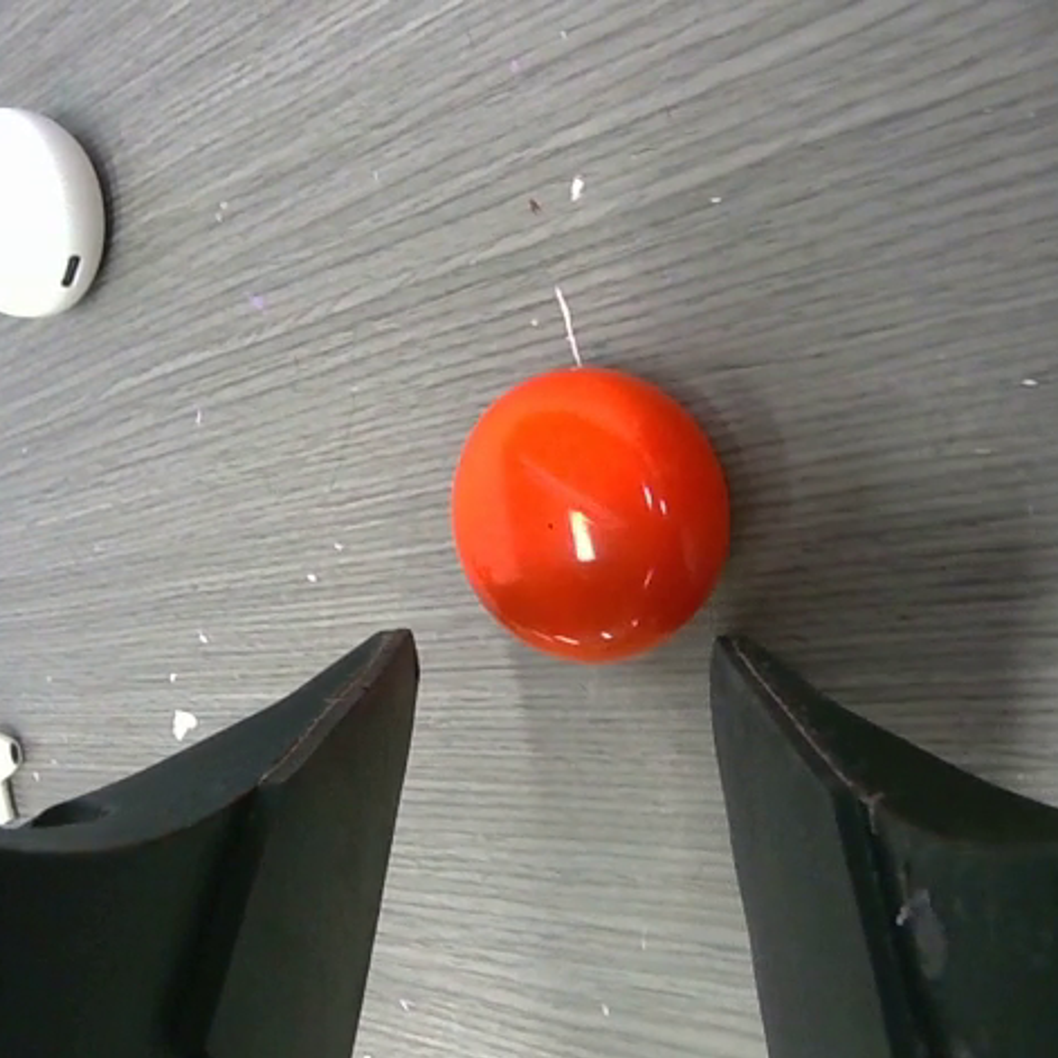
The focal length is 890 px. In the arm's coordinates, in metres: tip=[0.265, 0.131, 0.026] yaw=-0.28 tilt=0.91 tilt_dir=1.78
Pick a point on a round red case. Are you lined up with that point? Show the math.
Round red case: at (591, 513)
Spot straight below the gripper: (561, 654)
Offset right in the picture ≈ 0.012 m
Offset up in the picture ≈ 0.025 m
Picture right, in the arm's axes = (cos(yaw), sin(yaw)) = (cos(-0.28), sin(-0.28)) = (0.961, -0.276)
Picture up, in the arm's axes = (-sin(yaw), cos(yaw)) = (0.276, 0.961)
Move = offset right × picture right + offset up × picture up = 0.012 × (0.961, -0.276) + 0.025 × (0.276, 0.961) = (0.018, 0.021) m
New position = tip + move = (0.265, 0.131) + (0.018, 0.021) = (0.283, 0.152) m
Distance to move = √(0.018² + 0.021²) = 0.028 m
Lined up (within 0.02 m)? 0.028 ≥ 0.02, so no
